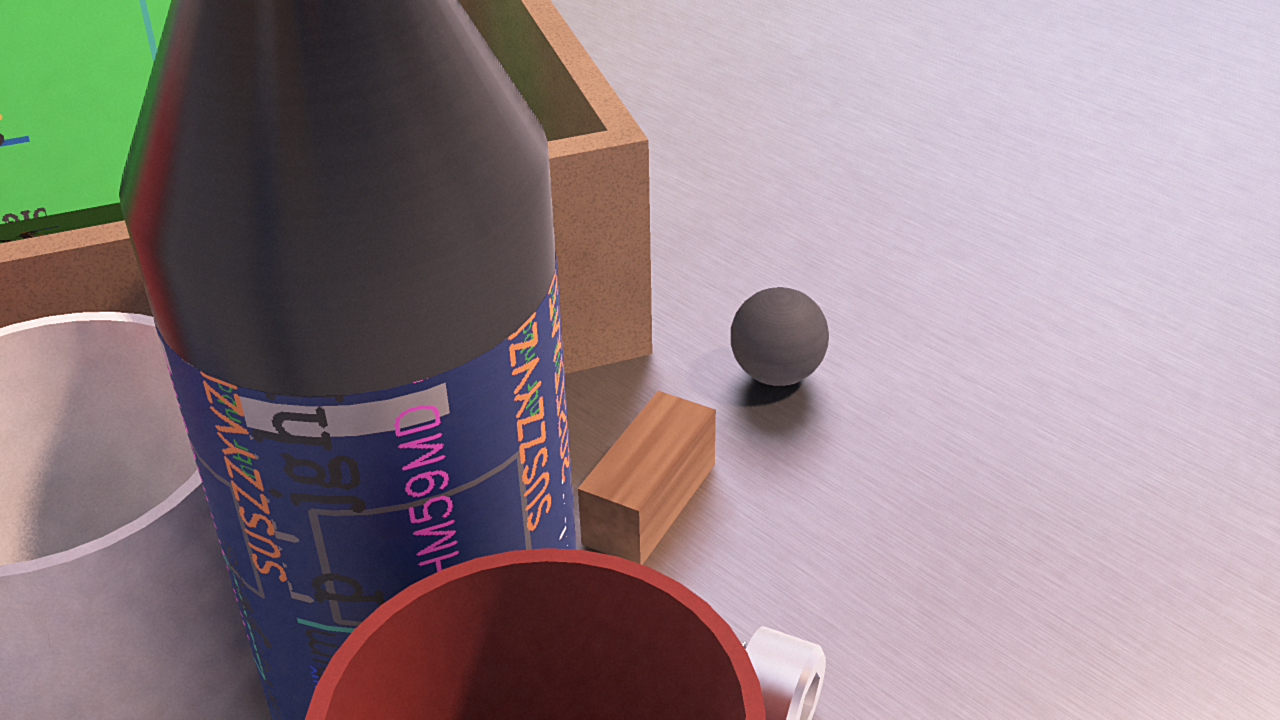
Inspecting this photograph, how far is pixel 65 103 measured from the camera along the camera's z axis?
1.331ft

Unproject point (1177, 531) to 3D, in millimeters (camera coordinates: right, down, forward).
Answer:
(141, 45, 366)

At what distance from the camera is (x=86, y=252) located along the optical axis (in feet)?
1.141

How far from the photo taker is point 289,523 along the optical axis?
23.3 cm

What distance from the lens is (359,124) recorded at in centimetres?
19.7

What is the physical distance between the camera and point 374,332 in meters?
0.208

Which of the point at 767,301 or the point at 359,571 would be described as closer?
the point at 359,571

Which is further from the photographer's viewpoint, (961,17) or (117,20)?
(961,17)

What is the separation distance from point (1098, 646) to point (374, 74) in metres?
0.231

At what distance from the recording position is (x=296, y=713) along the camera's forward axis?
0.273 m

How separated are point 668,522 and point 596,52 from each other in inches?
11.14

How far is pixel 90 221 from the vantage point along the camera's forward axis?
16.80 inches

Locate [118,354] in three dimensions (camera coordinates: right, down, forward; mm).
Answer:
(-121, -1, 324)

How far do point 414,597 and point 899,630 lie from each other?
0.502 feet

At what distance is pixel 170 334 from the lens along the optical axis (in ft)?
0.724

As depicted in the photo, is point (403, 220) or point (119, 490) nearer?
point (403, 220)

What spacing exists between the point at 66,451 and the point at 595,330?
0.497 ft
